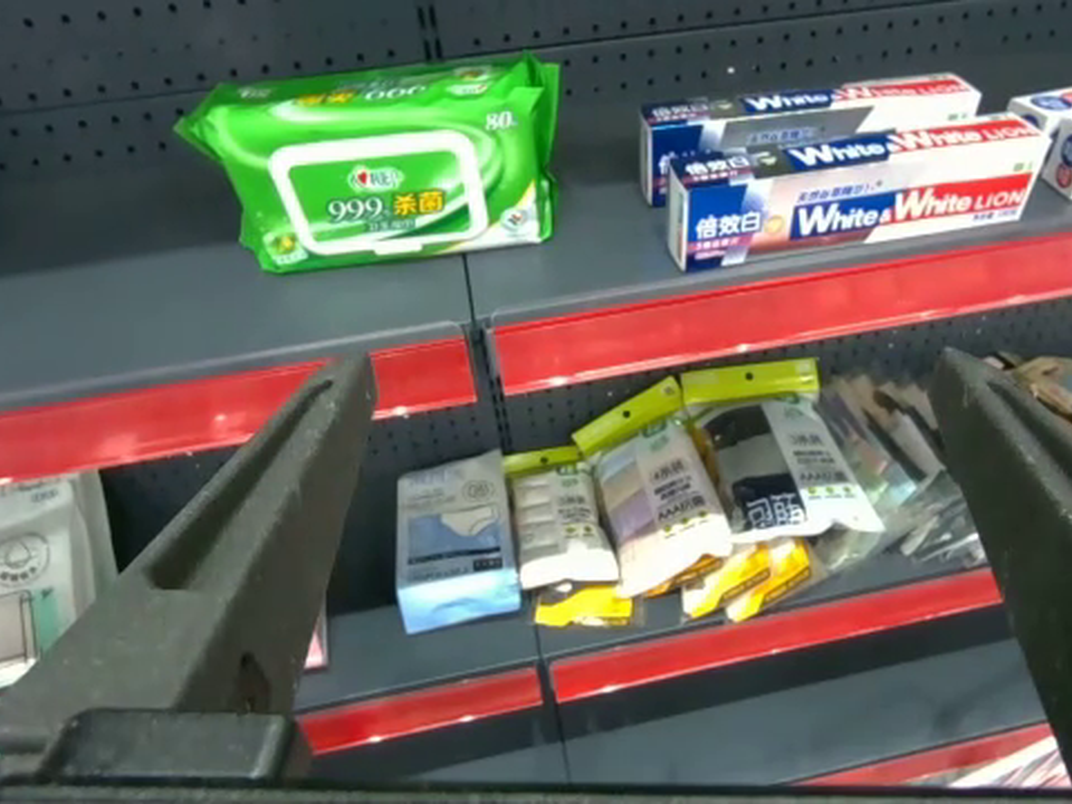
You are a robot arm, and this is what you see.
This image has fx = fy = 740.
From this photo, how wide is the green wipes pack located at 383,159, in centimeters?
10.9
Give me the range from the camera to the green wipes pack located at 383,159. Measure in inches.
16.4
